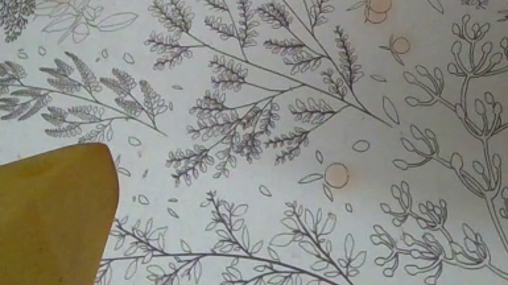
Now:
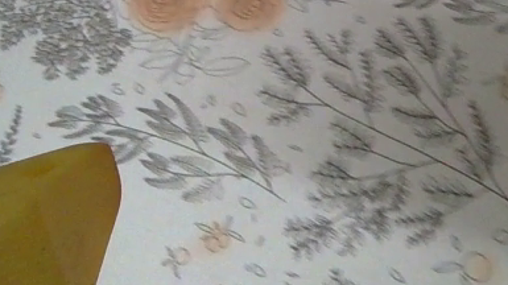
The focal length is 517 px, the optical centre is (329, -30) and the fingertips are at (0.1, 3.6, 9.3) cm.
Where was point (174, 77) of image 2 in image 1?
[72, 37]
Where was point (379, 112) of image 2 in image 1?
[253, 47]
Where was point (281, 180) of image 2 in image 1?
[164, 117]
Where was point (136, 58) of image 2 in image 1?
[39, 24]
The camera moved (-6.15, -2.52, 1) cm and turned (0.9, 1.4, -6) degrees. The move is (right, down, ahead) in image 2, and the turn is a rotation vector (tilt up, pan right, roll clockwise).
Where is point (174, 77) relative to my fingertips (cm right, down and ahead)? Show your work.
Match in image 1: (72, 37)
Lens distortion: small
Without the rotation = (72, 37) rotated by (-0.9, -1.4, 6) degrees = (49, 18)
Shift in x = 49 − 174 = -125 px
Pixels from centre = 49 − 329 = -280 px
Depth = (focal length × move right − pixels from centre × move ahead) / shift = (517 × (-6.15) − (-280) × 1) / (-125) = (-3179.55 − (-280)) / (-125) = -2899.55 / (-125) = 23.2 cm
Right of the camera = (x − centre x) × depth / focal length = (174 − 329) × 23.2 / 517 = -7.0 cm
Down from the camera = (y − centre y) × depth / focal length = (77 − (-30)) × 23.2 / 517 = 4.8 cm
From the fingertips = (right, down, depth) − fingertips = (-7.0, 4.8, 23.2) − (0.1, 3.6, 9.3) = (-7.1, 1.2, 13.9) cm
If I closed now, would that point be between the fingertips? no
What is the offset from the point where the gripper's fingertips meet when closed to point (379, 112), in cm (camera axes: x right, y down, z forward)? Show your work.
Match in image 1: (253, 47)
Lens distortion: small
Without the rotation = (253, 47) rotated by (-0.9, -1.4, 6) degrees = (232, 47)
Shift in x = 232 − 379 = -147 px
Pixels from centre = 232 − 329 = -97 px
Depth = (focal length × move right − pixels from centre × move ahead) / shift = (517 × (-6.15) − (-97) × 1) / (-147) = (-3179.55 − (-97)) / (-147) = -3082.55 / (-147) = 21.0 cm
Right of the camera = (x − centre x) × depth / focal length = (379 − 329) × 21.0 / 517 = 2.0 cm
Down from the camera = (y − centre y) × depth / focal length = (112 − (-30)) × 21.0 / 517 = 5.8 cm
From the fingertips = (right, down, depth) − fingertips = (2.0, 5.8, 21.0) − (0.1, 3.6, 9.3) = (1.9, 2.2, 11.7) cm
If I closed now, would that point be between the fingertips? no
